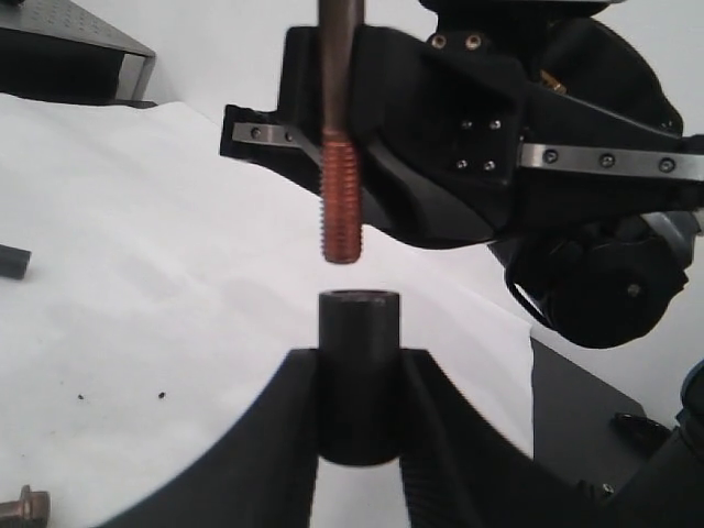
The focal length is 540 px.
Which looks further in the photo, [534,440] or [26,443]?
[534,440]

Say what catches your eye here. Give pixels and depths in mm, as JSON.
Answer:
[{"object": "sleeve", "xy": [358, 352], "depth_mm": 108}]

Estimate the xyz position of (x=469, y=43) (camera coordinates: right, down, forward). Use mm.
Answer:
(37, -62, 172)

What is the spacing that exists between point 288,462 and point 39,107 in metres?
0.613

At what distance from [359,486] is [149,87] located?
2.336ft

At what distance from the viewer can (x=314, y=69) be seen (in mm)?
127

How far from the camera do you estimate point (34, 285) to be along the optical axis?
13.19 inches

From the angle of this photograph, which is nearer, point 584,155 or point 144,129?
point 584,155

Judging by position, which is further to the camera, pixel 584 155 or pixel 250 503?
pixel 584 155

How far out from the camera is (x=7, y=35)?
582 mm

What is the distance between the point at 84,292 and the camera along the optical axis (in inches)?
13.80

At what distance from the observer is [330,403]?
4.28 inches

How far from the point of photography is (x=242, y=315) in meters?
0.413

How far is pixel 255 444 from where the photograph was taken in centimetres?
7.9

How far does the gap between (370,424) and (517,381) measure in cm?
47.6

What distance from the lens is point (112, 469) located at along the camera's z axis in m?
0.253

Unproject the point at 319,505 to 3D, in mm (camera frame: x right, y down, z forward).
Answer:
(-18, 140, 289)
